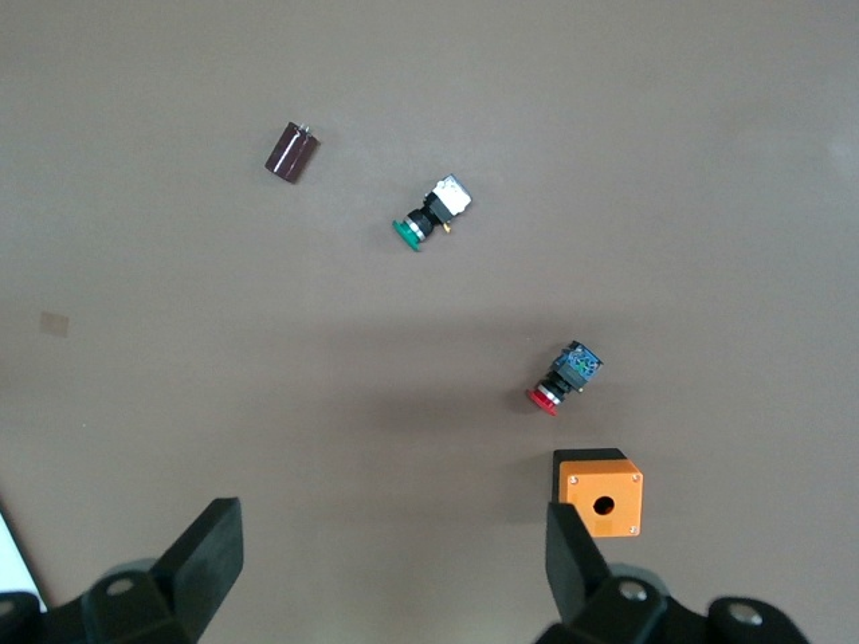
**Question:** Camera view: the orange box at column 600, row 491 left or right of the gripper?
**Answer:** right

**Question:** Is the gripper going to be short of the orange box at column 600, row 491 even after moving 50 cm in the direction it points?
**Answer:** no

